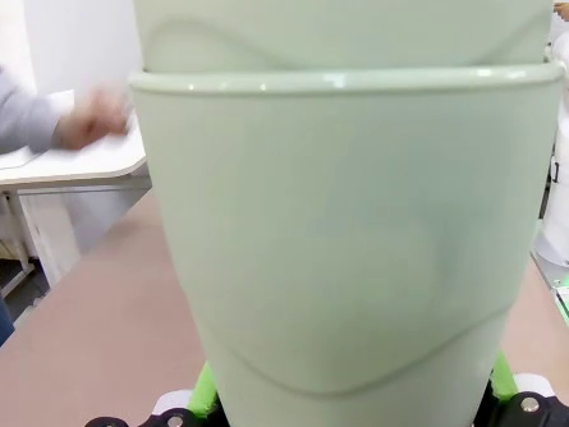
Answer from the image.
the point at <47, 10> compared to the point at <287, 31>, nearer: the point at <287, 31>
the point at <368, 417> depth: 8.2 centimetres
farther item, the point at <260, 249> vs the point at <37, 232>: the point at <37, 232>
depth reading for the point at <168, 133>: 6.6 centimetres
